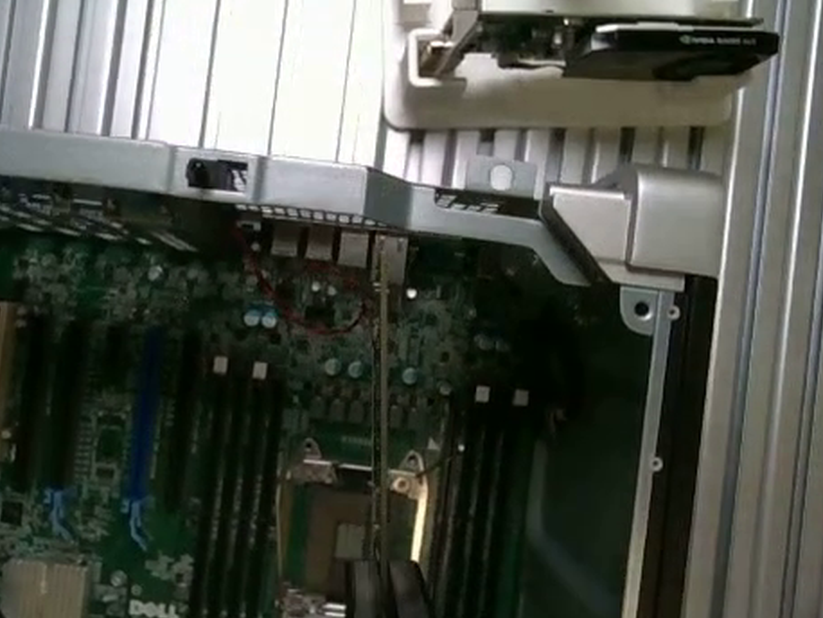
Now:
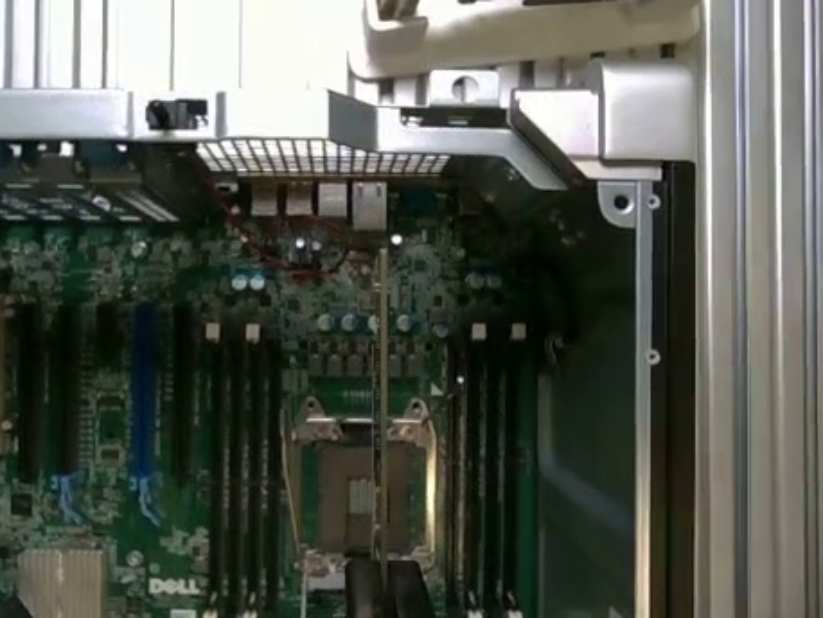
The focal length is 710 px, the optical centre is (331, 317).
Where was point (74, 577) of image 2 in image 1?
[56, 591]
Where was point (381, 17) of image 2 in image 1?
[421, 73]
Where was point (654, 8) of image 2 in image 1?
[689, 92]
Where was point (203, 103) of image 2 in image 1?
[243, 165]
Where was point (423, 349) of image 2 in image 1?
[424, 403]
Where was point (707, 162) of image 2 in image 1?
[723, 248]
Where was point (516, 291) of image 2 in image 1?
[522, 357]
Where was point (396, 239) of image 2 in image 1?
[411, 293]
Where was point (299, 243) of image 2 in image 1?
[314, 286]
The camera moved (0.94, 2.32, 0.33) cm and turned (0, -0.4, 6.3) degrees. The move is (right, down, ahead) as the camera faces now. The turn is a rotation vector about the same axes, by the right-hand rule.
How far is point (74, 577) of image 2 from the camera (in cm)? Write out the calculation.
In image 1: (56, 591)
Lens distortion: small
Without the rotation = (56, 591) rotated by (0, 0.4, -6.3) degrees = (93, 618)
Disparity in y = 618 − 577 = 41 px
Pixels from centre = 618 − 317 = 301 px
Depth = (focal length × move down − pixels from centre × move ahead) / disparity = (710 × 2.32 − 301 × 0.33) / 41 = (1647.2 − 99.33) / 41 = 1547.87 / 41 = 37.8 cm
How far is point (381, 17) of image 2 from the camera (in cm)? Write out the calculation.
In image 1: (421, 73)
Lens distortion: small
Without the rotation = (421, 73) rotated by (0, 0.4, -6.3) degrees = (399, 64)
Disparity in y = 64 − 17 = 47 px
Pixels from centre = 64 − 317 = -253 px
Depth = (focal length × move down − pixels from centre × move ahead) / disparity = (710 × 2.32 − (-253) × 0.33) / 47 = (1647.2 − (-83.49)) / 47 = 1730.69 / 47 = 36.8 cm
